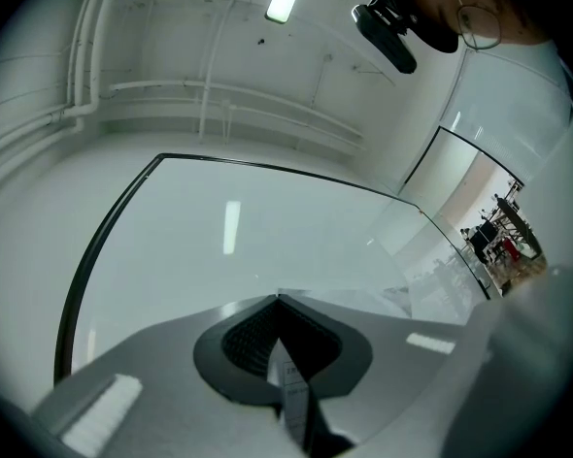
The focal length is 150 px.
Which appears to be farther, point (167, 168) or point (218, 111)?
point (218, 111)

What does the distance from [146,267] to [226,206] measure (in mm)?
118

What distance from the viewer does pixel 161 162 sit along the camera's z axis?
213mm

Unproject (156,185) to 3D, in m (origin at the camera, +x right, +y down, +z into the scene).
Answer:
(-0.192, -0.064, 0.168)

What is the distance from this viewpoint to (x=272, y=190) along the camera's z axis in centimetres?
24.9

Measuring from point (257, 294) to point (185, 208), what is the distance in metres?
0.136

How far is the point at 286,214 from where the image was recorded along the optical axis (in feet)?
0.693

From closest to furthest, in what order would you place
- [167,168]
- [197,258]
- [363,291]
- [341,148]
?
[197,258]
[363,291]
[167,168]
[341,148]

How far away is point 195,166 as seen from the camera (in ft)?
0.768

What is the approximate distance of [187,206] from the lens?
16.2 centimetres

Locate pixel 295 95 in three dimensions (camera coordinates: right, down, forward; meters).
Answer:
(0.150, -1.923, 1.668)

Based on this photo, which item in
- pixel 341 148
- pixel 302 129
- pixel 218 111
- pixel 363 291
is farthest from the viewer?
pixel 341 148

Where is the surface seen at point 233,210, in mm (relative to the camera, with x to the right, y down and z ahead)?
(-69, -25, 183)

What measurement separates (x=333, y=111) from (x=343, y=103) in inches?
8.72

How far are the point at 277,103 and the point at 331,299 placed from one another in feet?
7.544

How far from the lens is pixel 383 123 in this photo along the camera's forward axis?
178.9cm

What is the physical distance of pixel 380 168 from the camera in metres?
1.985

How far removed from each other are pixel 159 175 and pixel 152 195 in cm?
6.2

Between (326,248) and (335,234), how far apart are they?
0.133ft

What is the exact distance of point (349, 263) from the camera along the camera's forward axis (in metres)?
0.181

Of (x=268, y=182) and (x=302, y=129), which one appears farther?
(x=302, y=129)

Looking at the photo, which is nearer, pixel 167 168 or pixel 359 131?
pixel 167 168

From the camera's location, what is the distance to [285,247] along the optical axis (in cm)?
16.6
